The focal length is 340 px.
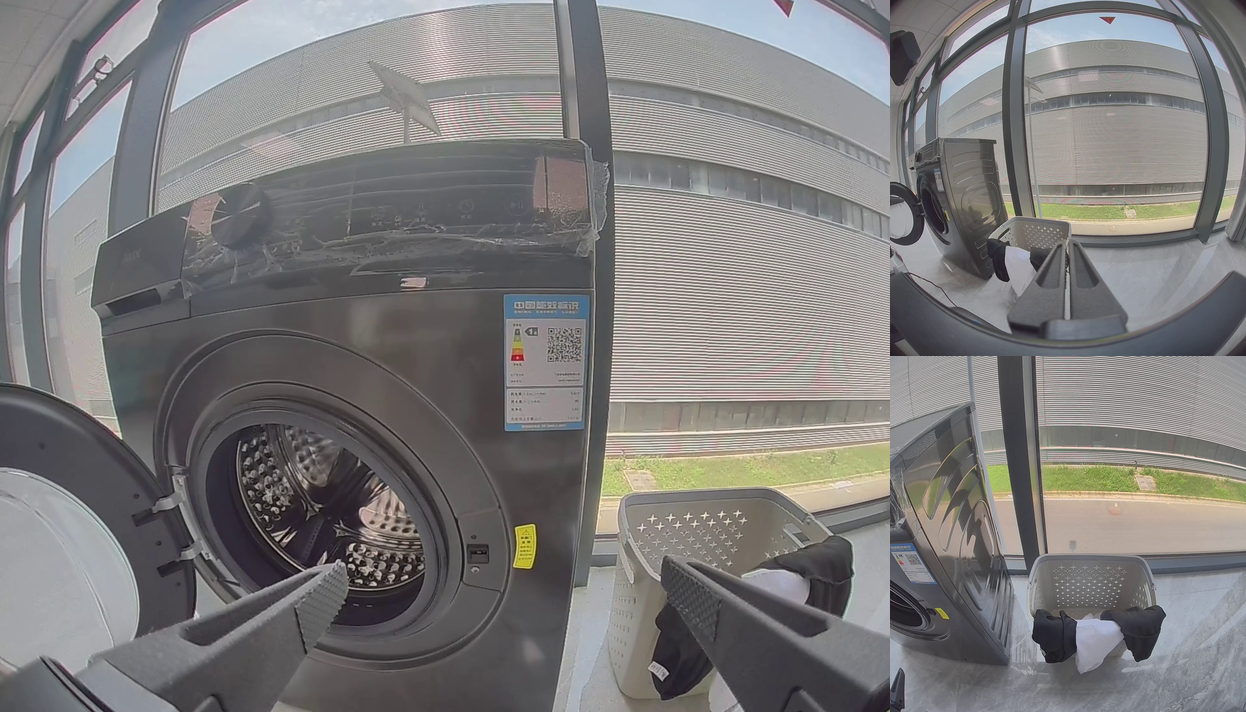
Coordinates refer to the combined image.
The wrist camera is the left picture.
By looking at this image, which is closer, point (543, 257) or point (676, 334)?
point (543, 257)

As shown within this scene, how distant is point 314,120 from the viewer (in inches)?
39.70

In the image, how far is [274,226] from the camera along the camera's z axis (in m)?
0.275

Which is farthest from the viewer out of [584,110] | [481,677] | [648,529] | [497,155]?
[584,110]

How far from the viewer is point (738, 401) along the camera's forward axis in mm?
823

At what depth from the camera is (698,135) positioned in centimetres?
73.1

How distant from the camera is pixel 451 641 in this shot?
302 mm

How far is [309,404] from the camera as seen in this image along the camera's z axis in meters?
0.299

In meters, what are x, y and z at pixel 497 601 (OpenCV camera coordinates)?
(0.047, 0.249, 0.282)

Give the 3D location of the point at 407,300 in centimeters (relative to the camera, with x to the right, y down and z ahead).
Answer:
(-2.9, -4.3, 26.2)

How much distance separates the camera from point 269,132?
1.038 metres

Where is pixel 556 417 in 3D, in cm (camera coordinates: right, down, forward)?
(8.7, 4.7, 24.8)

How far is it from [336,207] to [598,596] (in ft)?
3.023

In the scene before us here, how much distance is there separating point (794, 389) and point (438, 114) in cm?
146.3

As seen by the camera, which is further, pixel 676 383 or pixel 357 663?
pixel 676 383

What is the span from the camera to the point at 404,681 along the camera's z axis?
330 millimetres

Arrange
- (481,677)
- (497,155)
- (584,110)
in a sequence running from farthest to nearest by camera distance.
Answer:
(584,110), (481,677), (497,155)

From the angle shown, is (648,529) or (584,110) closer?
(648,529)

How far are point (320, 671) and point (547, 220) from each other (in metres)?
0.640

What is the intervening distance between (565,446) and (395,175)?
0.254m

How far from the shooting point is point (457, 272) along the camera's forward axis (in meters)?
0.251

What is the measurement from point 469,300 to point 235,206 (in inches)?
9.42

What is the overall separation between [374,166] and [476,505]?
29.7 cm
